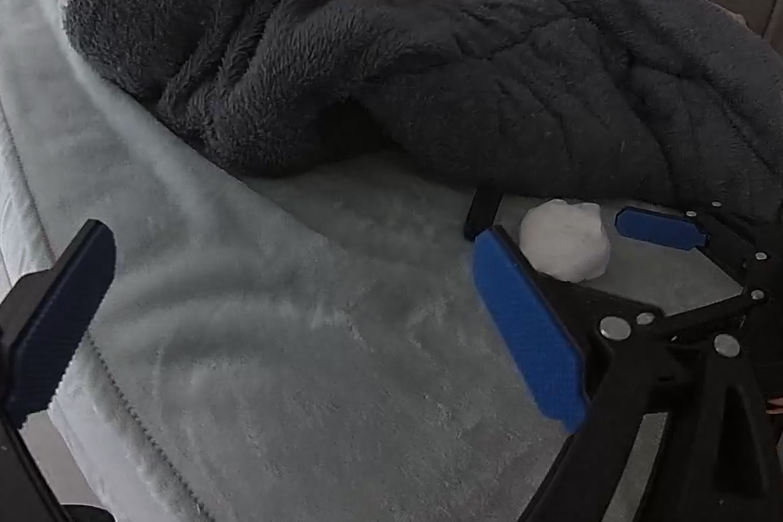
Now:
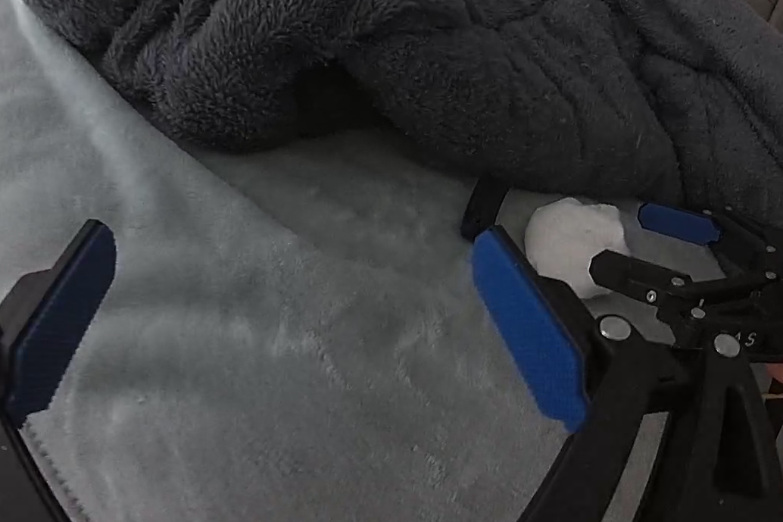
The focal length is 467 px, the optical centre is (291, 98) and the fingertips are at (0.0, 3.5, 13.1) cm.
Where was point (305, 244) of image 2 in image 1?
[334, 245]
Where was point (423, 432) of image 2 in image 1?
[432, 383]
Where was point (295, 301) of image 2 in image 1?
[328, 288]
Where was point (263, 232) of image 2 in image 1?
[301, 237]
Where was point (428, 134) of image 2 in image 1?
[430, 153]
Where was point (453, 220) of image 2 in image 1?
[456, 223]
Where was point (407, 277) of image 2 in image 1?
[417, 269]
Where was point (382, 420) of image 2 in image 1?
[399, 374]
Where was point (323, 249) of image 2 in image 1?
[348, 248]
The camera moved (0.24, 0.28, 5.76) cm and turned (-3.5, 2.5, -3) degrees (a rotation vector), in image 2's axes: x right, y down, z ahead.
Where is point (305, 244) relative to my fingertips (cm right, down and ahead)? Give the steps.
Same point in image 1: (334, 245)
Lens distortion: too large to triangulate
Estimated depth ≈ 19.7 cm
Right of the camera ≈ 0.6 cm
Down from the camera ≈ 6.4 cm
From the fingertips = (right, down, depth) − fingertips = (0.6, 6.4, 19.7) − (0.0, 3.5, 13.1) = (0.6, 2.9, 6.6) cm
Between the fingers? no
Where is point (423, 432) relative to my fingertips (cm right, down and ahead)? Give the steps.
Same point in image 1: (432, 383)
Lens distortion: too large to triangulate
Estimated depth ≈ 13.4 cm
Right of the camera ≈ 4.9 cm
Down from the camera ≈ 12.3 cm
From the fingertips = (right, down, depth) − fingertips = (4.9, 12.3, 13.4) − (0.0, 3.5, 13.1) = (4.9, 8.8, 0.3) cm
Between the fingers? no
